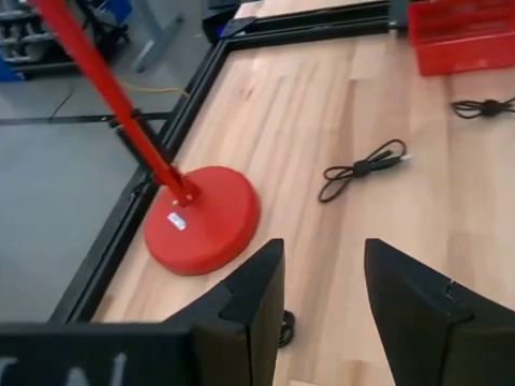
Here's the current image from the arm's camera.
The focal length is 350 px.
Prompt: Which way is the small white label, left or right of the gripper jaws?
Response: To grasp the small white label, the jaws have to slide left.

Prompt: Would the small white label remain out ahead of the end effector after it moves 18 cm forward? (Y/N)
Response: Y.

